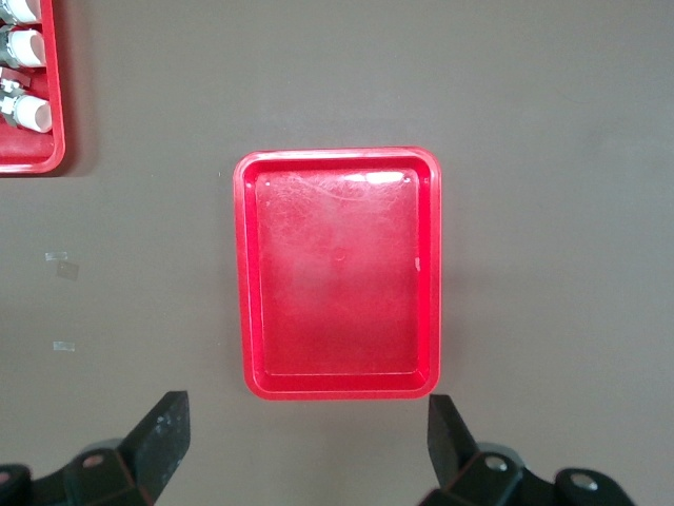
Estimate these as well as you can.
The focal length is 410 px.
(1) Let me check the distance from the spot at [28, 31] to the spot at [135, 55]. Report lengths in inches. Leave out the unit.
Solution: 4.7
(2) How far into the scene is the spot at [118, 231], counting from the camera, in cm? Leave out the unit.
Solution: 56.4
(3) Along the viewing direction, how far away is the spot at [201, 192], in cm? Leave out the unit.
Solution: 55.4
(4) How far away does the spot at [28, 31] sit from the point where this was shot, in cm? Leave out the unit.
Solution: 50.1
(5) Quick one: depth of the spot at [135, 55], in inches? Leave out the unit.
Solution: 21.1
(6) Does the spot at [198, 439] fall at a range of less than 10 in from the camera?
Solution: no
